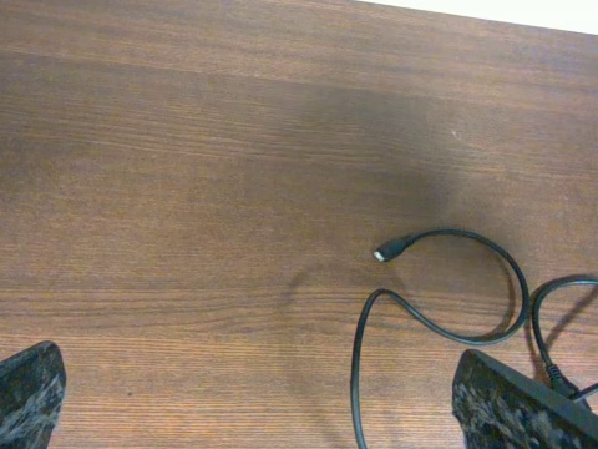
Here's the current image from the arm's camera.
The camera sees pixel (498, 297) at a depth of 0.411 m.
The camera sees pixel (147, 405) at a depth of 0.305 m.
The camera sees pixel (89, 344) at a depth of 0.311 m.
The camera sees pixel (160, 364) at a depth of 0.318 m.
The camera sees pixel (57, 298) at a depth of 0.319 m.
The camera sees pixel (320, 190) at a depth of 0.414 m.
